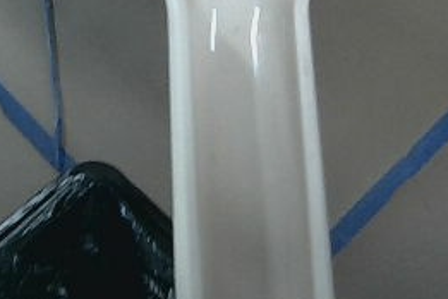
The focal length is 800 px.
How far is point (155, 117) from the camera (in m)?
0.400
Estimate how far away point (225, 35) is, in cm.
16.4
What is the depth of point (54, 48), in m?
0.418
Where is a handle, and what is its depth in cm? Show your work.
Location: (253, 255)
Endpoints: (175, 244), (326, 234)
Span in pixels = √((326 - 175)² + (244 - 234)²) = 151 px
True span ≈ 2.7 cm
Depth = focal length × true span / span in pixels = 800 × 2.7 / 151 = 14.3 cm
